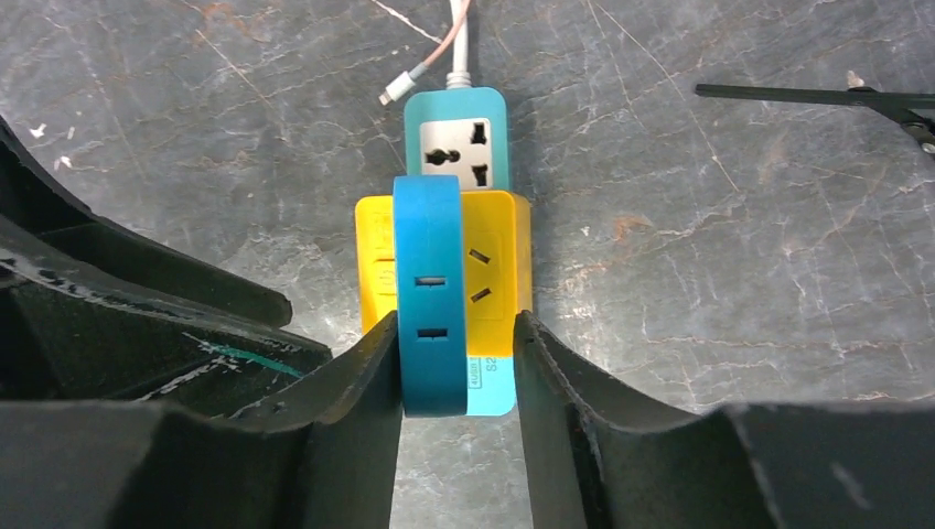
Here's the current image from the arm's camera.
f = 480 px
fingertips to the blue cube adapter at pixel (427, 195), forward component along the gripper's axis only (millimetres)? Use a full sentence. The gripper's remaining advance to be level with the blue cube adapter at pixel (427, 195) is 9 mm.
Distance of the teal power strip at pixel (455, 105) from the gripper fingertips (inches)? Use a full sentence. The separation between the fingertips and the teal power strip at pixel (455, 105) measures 4.6 in.
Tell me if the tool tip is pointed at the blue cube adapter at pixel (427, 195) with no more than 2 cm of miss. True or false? False
